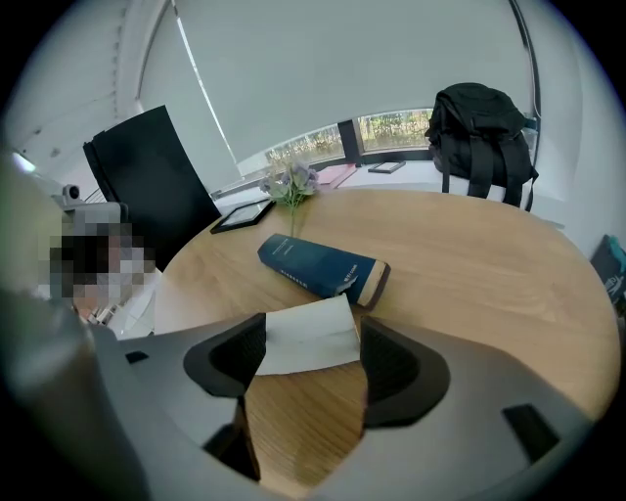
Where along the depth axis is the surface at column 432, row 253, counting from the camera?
Around 13.7 cm.
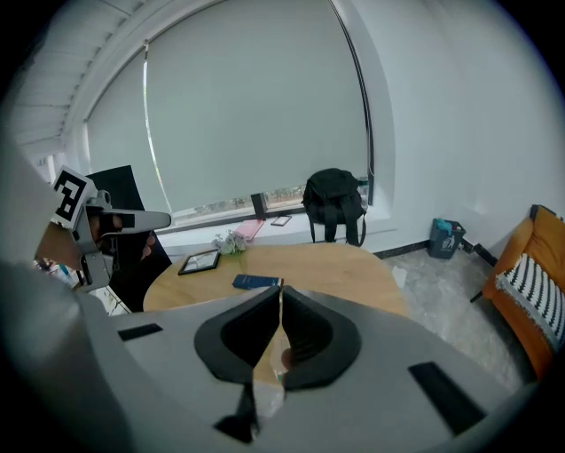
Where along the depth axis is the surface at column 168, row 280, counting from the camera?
Around 48.5 cm.
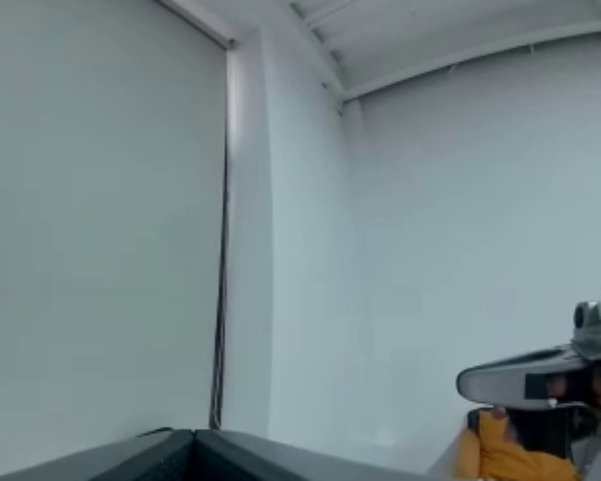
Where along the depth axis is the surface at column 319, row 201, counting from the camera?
Around 159.4 cm.
